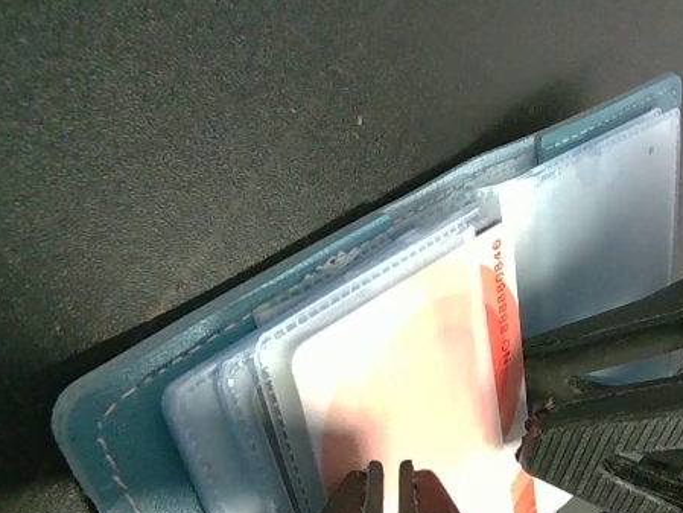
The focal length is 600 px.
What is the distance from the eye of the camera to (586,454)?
110mm

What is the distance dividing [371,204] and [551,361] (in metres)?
0.056

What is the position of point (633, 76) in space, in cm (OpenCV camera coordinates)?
(8.4, -5.2, 17.0)

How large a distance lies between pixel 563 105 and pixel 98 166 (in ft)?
0.369

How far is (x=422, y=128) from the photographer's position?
0.109 metres

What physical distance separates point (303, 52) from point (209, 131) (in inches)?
0.78

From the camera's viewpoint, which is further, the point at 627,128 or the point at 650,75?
the point at 650,75

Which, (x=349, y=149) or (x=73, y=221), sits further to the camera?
(x=349, y=149)

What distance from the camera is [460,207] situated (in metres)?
0.109

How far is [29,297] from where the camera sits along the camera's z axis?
0.068 meters

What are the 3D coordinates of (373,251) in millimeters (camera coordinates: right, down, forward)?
(5, -1, 97)

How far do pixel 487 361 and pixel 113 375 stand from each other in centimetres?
6.9

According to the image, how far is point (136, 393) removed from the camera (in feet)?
0.243

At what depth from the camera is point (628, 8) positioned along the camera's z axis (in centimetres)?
16.1

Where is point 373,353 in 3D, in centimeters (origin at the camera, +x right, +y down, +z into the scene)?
(0.5, 1.5, 9.3)

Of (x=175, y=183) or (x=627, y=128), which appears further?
(x=627, y=128)

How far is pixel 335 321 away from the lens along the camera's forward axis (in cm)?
8.7

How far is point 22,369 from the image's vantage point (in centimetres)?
6.8

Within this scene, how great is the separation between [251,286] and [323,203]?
18 millimetres

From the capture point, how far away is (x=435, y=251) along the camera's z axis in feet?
0.327

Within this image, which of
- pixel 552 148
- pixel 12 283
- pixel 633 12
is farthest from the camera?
pixel 633 12

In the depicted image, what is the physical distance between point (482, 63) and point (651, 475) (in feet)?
0.299

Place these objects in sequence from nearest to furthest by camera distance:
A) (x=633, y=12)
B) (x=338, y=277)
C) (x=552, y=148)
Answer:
(x=338, y=277), (x=552, y=148), (x=633, y=12)
